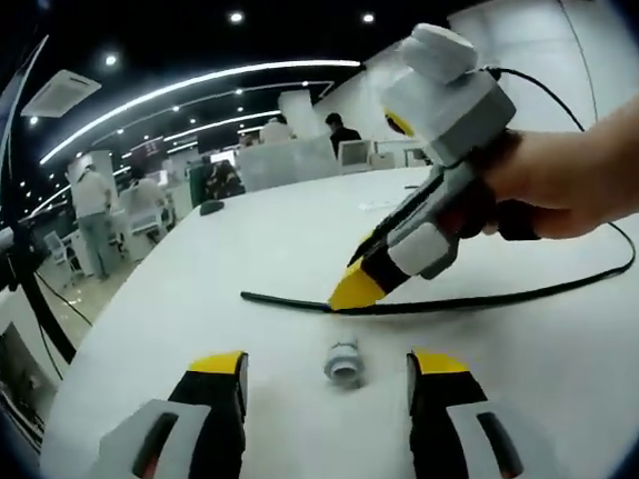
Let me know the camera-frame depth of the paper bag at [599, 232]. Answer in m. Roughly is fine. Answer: No paper bag in this image.
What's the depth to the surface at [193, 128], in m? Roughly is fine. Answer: Approximately 4.9m.
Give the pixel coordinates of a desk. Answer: [301, 248]
